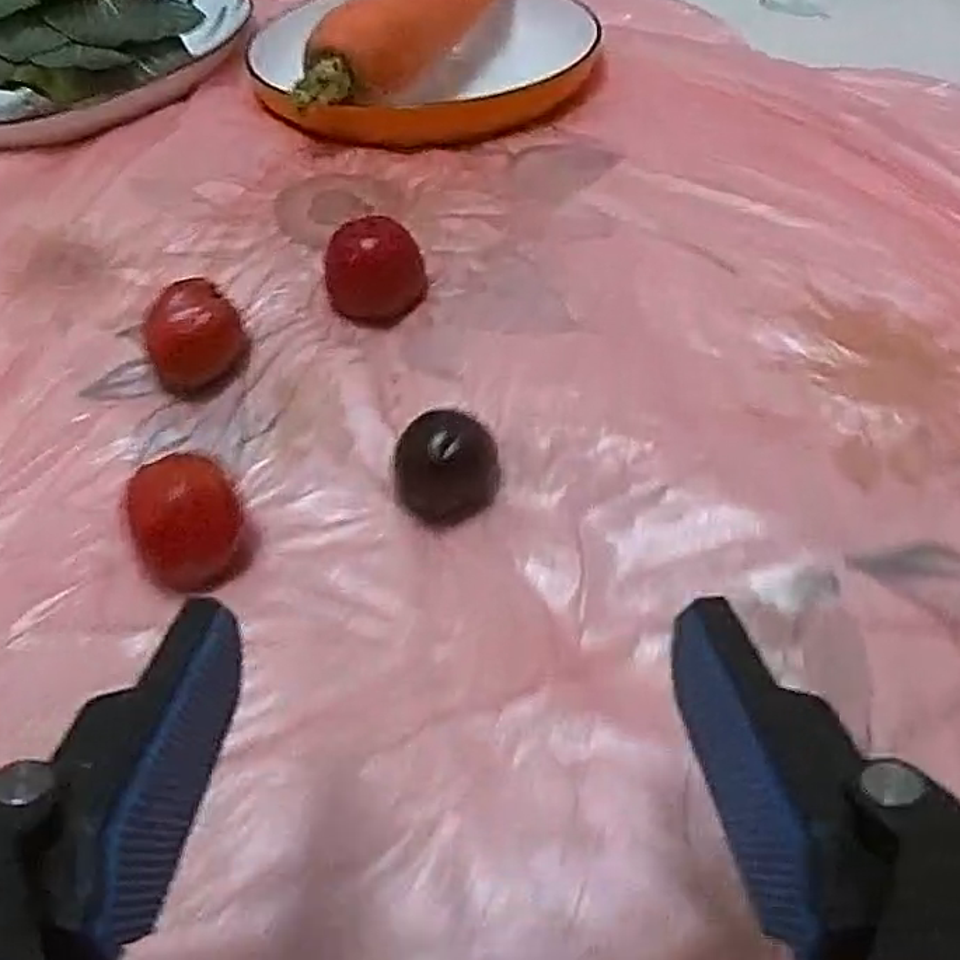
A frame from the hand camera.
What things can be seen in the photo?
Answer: There are three red tomato-like fruits, a dark round fruit, a carrot, some green leaves, two dishes and the two jaws of a gripper.
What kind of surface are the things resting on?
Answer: They are resting on a surface covered with a shiny, wrinkled pink sheet that has a faded floral pattern.
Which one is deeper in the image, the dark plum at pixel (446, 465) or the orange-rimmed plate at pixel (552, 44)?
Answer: The orange-rimmed plate.
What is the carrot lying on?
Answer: The carrot is lying on the dish with a white inside and an orange outside.
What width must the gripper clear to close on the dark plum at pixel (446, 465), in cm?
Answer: 2.7cm.
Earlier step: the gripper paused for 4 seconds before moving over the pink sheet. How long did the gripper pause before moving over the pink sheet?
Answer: The gripper paused for 4 seconds.
